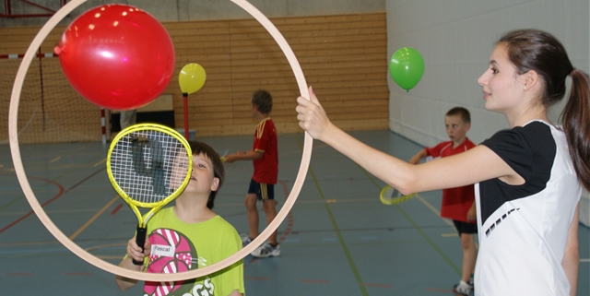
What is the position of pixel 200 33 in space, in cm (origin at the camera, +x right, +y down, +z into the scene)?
(-259, -313, 1482)

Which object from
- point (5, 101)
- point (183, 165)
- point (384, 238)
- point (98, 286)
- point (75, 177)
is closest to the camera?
point (183, 165)

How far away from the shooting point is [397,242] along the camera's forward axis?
17.6 ft

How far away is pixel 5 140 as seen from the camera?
1480cm

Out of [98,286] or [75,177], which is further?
[75,177]

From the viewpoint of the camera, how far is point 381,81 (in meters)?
15.3

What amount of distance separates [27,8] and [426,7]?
10681 millimetres

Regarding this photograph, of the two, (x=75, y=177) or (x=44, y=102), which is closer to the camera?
(x=75, y=177)

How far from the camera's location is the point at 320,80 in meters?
15.1

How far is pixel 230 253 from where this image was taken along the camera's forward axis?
84.6 inches

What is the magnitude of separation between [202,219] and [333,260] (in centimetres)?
294

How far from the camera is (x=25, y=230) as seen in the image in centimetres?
629

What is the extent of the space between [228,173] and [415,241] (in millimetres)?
4702

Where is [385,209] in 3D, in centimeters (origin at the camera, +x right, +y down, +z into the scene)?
(111, 76, 664)

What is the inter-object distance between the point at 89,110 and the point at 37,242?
9.77 metres

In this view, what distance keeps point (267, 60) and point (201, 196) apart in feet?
42.3

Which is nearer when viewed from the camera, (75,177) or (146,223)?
(146,223)

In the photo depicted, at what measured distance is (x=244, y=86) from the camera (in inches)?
585

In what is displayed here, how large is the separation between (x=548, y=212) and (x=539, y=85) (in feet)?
1.31

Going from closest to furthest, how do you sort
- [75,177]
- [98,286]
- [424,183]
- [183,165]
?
[424,183]
[183,165]
[98,286]
[75,177]

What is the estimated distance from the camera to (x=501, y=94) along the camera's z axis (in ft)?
5.70

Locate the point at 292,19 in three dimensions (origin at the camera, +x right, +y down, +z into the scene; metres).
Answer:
(-0.06, -3.53, 14.91)

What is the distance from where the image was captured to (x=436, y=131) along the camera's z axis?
35.4 ft
